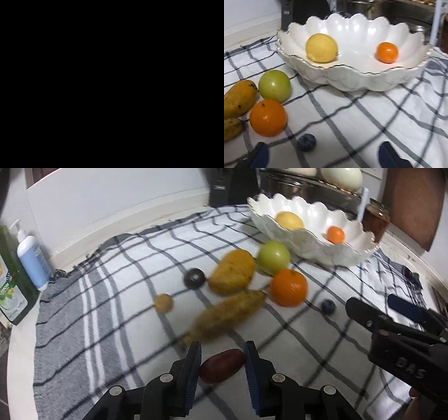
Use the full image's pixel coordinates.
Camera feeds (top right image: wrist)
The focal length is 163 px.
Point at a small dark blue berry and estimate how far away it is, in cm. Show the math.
Position in the image: (306, 142)
Edges: (297, 148), (315, 138)
Size in pixels = √((315 − 297)² + (148 − 138)²) = 21 px
True size ≈ 2.3 cm
Depth = focal length × true size / size in pixels = 163 × 2.3 / 21 = 17.9 cm
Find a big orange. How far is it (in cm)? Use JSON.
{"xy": [267, 118], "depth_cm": 17.8}
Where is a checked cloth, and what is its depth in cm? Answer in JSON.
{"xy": [413, 112], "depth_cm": 21.0}
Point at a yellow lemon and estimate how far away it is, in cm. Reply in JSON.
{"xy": [321, 48], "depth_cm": 27.9}
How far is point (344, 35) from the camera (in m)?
0.379
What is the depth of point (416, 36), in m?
0.278
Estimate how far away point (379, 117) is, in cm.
20.8
